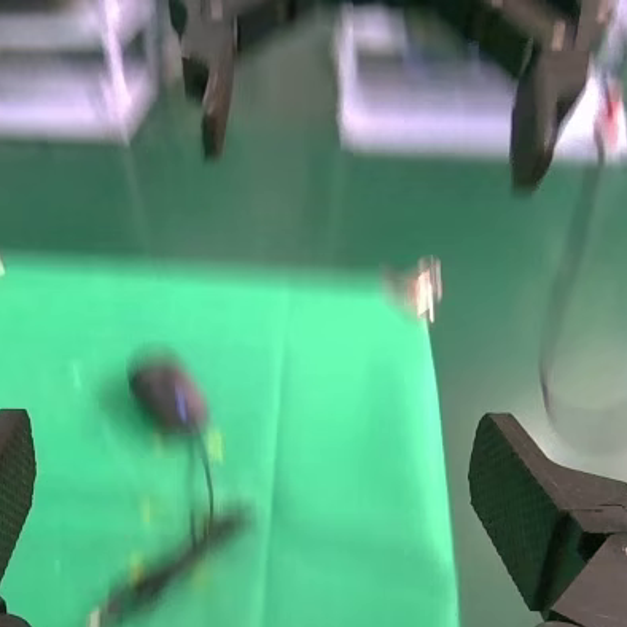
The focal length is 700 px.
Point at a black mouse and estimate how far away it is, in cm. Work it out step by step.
Location: (164, 389)
Opposite edges: (145, 413), (192, 379)
Apparent size = √((192 - 145)² + (413 - 379)²) = 58 px
Real size ≈ 5.5 cm
Depth = focal length · real size / apparent size = 700 · 5.5 / 58 = 66.4 cm
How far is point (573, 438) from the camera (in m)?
0.633
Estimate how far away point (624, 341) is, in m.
0.714
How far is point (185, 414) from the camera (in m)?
0.648
